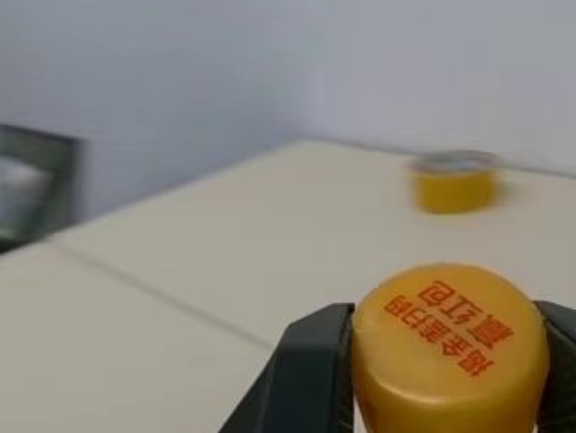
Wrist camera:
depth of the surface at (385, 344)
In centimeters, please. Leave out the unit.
8.5
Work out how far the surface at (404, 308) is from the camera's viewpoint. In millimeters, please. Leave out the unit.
90
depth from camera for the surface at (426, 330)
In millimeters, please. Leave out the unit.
85
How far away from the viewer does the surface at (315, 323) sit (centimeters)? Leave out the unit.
8.9
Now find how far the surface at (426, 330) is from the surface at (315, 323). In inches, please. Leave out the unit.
0.6
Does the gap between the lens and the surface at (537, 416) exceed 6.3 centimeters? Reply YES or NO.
YES
